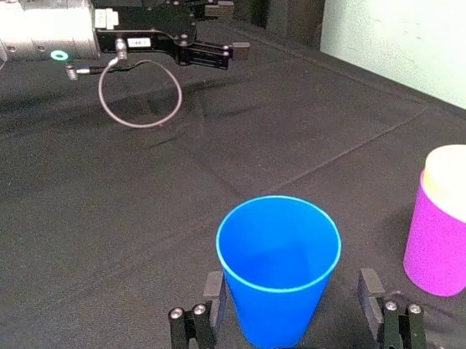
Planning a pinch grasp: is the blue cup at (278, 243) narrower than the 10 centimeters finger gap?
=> yes
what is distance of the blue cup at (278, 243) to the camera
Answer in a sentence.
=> In camera coordinates, the blue cup at (278, 243) has a depth of 21.0 centimeters.
